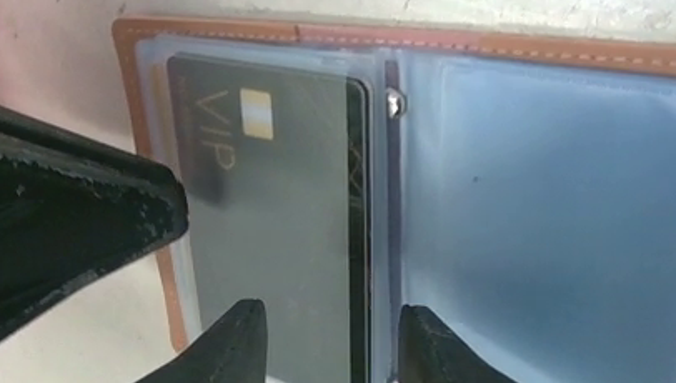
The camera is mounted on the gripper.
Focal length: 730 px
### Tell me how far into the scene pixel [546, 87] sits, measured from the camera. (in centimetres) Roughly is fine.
~13cm

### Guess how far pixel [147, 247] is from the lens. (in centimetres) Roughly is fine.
~17cm

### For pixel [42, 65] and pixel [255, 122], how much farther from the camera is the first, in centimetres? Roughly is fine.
~6cm

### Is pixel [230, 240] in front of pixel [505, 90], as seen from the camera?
no

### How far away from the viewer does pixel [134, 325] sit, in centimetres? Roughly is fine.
~25cm

